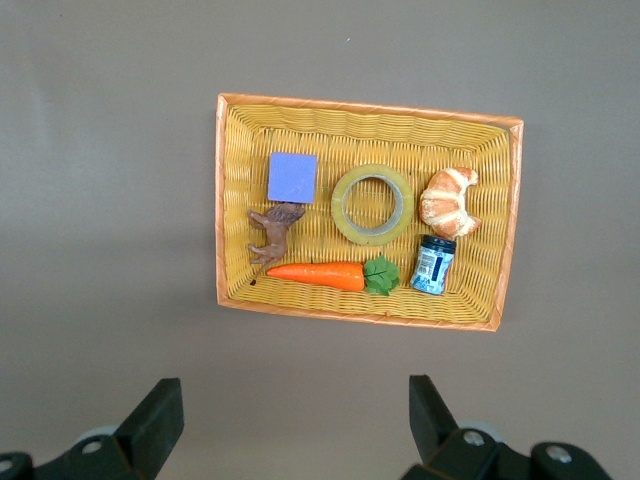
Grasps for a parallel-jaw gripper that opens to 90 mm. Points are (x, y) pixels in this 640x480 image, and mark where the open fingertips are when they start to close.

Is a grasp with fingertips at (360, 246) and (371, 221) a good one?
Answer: Yes

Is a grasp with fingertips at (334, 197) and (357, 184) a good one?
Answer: No

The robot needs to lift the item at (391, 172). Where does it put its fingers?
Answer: [[378, 189], [392, 162]]

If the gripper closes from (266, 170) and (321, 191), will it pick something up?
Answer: Yes

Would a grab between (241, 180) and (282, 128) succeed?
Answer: No

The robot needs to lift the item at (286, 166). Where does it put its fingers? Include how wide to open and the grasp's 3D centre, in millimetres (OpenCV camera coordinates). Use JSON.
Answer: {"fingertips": [[265, 175], [323, 180]], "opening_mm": 81, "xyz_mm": [-38, -87, 533]}

